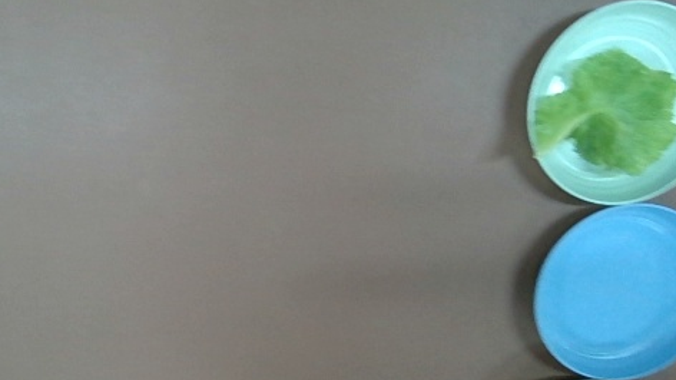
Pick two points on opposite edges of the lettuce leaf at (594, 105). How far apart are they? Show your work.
Physical span: about 13.7 cm
Edges: (544, 96), (672, 121)
Apparent span = sqrt((672 - 544)^2 + (121 - 96)^2) = 130 px
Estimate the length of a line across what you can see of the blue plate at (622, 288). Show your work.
Physical span: about 19.7 cm
Edges: (622, 207), (622, 379)
Apparent span = 379 - 207 = 172 px
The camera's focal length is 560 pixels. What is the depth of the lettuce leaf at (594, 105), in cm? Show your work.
Depth = focal length * physical span / apparent span = 560 * 13.7 / 130 = 59.0 cm
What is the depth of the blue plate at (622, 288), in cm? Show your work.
Depth = focal length * physical span / apparent span = 560 * 19.7 / 172 = 64.1 cm
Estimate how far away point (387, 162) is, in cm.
58.4
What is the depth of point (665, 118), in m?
0.564
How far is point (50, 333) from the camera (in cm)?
61.6
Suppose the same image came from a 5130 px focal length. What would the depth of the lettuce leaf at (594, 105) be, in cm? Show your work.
Depth = focal length * physical span / apparent span = 5130 * 13.7 / 130 = 540.6 cm
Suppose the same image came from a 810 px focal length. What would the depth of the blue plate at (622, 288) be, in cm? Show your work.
Depth = focal length * physical span / apparent span = 810 * 19.7 / 172 = 92.8 cm
